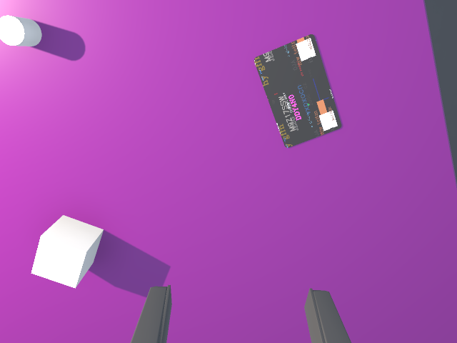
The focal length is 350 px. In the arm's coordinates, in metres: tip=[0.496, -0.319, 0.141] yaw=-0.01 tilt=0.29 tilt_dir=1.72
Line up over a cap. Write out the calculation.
Cap: at (19, 31)
Spot straight below the gripper: (239, 149)
Offset right in the picture ≈ -0.177 m
Offset up in the picture ≈ 0.094 m
Picture right, in the arm's axes = (cos(yaw), sin(yaw)) = (cos(-0.01), sin(-0.01)) = (1.000, -0.010)
Picture up, in the arm's axes = (-sin(yaw), cos(yaw)) = (0.010, 1.000)
Move = offset right · picture right + offset up · picture up = -0.177 · (1.000, -0.010) + 0.094 · (0.010, 1.000) = (-0.176, 0.096) m
New position = tip + move = (0.496, -0.319) + (-0.176, 0.096) = (0.320, -0.223) m
Distance to move = √((-0.176)² + 0.096²) = 0.200 m
Lined up before the move (within 0.02 m)? 0.200 ≥ 0.02, so no
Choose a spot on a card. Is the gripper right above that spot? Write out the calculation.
Card: at (298, 91)
Spot straight below the gripper: (239, 149)
Offset right in the picture ≈ 0.050 m
Offset up in the picture ≈ 0.056 m
Picture right, in the arm's axes = (cos(yaw), sin(yaw)) = (cos(-0.01), sin(-0.01)) = (1.000, -0.010)
Picture up, in the arm's axes = (-sin(yaw), cos(yaw)) = (0.010, 1.000)
Move = offset right · picture right + offset up · picture up = 0.050 · (1.000, -0.010) + 0.056 · (0.010, 1.000) = (0.051, 0.056) m
New position = tip + move = (0.496, -0.319) + (0.051, 0.056) = (0.547, -0.263) m
Distance to move = √(0.051² + 0.056²) = 0.076 m
Lined up (within 0.02 m)? 0.076 ≥ 0.02, so no
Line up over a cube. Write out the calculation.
Cube: at (66, 251)
Spot straight below the gripper: (239, 149)
Offset right in the picture ≈ -0.152 m
Offset up in the picture ≈ -0.091 m
Picture right, in the arm's axes = (cos(yaw), sin(yaw)) = (cos(-0.01), sin(-0.01)) = (1.000, -0.010)
Picture up, in the arm's axes = (-sin(yaw), cos(yaw)) = (0.010, 1.000)
Move = offset right · picture right + offset up · picture up = -0.152 · (1.000, -0.010) + (-0.091) · (0.010, 1.000) = (-0.153, -0.089) m
New position = tip + move = (0.496, -0.319) + (-0.153, -0.089) = (0.343, -0.408) m
Distance to move = √((-0.153)² + (-0.089)²) = 0.177 m
Lined up before the move (within 0.02 m)? 0.177 ≥ 0.02, so no
